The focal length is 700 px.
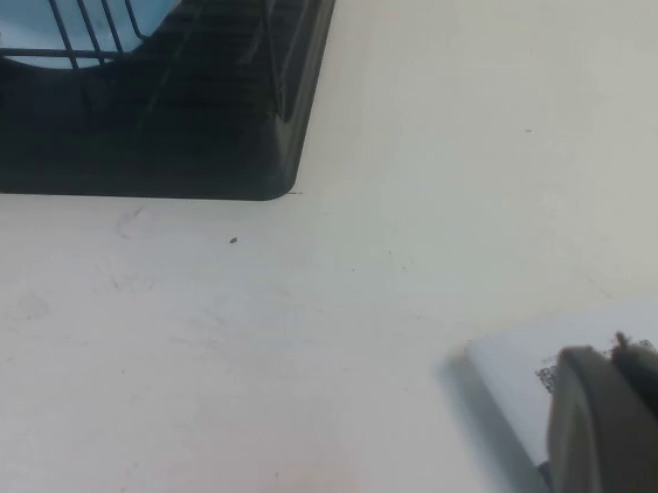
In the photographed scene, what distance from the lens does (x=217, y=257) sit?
13.57 inches

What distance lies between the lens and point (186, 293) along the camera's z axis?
1.069 ft

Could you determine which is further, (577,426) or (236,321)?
(236,321)

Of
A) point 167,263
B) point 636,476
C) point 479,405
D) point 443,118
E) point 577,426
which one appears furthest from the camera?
point 443,118

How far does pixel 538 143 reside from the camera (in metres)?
0.410

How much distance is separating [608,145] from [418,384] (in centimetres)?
20.9

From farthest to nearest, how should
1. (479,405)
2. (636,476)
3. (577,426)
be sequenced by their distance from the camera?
1. (479,405)
2. (577,426)
3. (636,476)

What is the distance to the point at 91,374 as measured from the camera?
0.957 ft

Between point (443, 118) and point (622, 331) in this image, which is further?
point (443, 118)

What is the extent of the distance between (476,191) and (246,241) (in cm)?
12.6

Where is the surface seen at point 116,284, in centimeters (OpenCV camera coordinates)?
(-10.0, 1.8, 33.3)

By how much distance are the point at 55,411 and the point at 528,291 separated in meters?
0.205

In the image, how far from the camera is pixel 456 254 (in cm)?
33.9

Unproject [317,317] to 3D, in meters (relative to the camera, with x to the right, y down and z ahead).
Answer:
(-0.005, 0.031, 0.310)

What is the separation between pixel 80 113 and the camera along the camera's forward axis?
0.390 meters

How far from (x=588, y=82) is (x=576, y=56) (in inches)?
1.49

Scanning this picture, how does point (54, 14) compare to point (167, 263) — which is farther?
point (54, 14)

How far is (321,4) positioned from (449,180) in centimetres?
20.9

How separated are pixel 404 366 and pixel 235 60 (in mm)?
224

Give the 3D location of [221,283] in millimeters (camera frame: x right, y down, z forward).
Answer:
(-50, 17, 330)

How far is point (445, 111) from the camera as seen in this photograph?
443 mm

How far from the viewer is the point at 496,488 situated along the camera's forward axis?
24.2 cm

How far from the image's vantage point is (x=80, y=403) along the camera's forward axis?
28.0 centimetres
